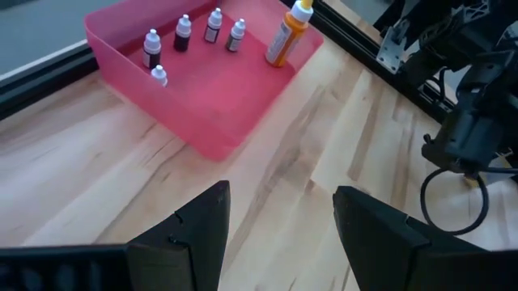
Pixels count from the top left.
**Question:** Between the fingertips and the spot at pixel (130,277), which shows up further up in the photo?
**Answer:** The fingertips

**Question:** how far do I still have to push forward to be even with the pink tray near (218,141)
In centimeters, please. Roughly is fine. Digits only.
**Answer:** 14

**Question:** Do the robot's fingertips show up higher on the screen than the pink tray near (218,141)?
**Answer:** No

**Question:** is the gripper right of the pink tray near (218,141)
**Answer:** Yes

